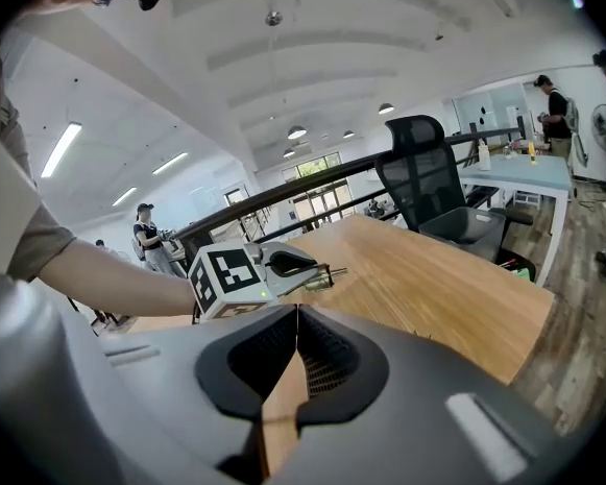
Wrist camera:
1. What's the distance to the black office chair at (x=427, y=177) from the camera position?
60 cm.
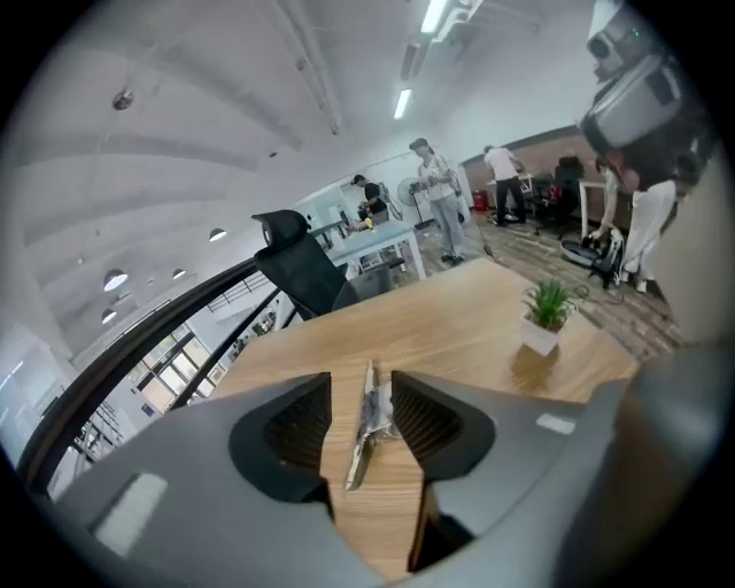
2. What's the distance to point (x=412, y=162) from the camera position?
426 cm.
